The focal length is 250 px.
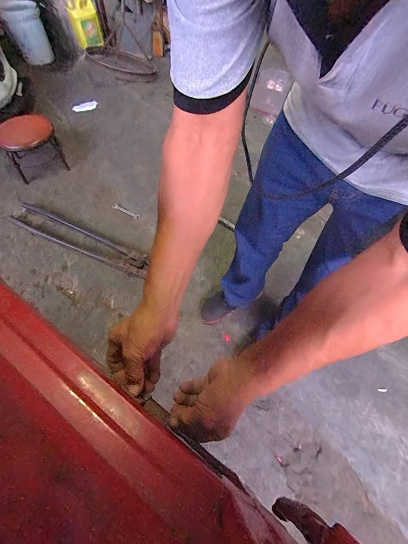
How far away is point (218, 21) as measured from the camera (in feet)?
0.658

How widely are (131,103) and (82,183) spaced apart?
666 millimetres

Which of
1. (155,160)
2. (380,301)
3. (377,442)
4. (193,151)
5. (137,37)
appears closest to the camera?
(380,301)

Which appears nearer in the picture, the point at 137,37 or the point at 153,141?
the point at 153,141

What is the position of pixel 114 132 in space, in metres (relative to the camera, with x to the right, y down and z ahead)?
(-0.554, -0.860, 1.540)

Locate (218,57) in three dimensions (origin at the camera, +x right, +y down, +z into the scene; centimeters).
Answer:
(1.3, -18.8, 21.9)

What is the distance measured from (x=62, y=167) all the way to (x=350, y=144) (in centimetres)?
156.9

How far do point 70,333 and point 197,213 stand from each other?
88.5 centimetres

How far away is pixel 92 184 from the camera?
1.366m

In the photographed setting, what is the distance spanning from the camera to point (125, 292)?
1075 mm

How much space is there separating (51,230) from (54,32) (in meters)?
1.923

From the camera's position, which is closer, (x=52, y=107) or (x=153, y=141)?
(x=153, y=141)

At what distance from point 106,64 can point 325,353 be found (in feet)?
7.565

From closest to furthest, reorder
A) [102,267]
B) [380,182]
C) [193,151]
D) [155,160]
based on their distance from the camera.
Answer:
[193,151]
[380,182]
[102,267]
[155,160]

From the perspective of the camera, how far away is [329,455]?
2.663 ft

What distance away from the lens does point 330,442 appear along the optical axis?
824 mm

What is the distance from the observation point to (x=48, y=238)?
1.104 meters

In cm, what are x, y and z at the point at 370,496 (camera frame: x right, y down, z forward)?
(51.5, 69.4, 77.1)

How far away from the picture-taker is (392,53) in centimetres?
16.9

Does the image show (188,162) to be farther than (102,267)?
No

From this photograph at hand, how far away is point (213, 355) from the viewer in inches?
37.56

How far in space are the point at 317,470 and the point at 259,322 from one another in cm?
49.9

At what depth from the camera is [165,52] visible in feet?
6.580
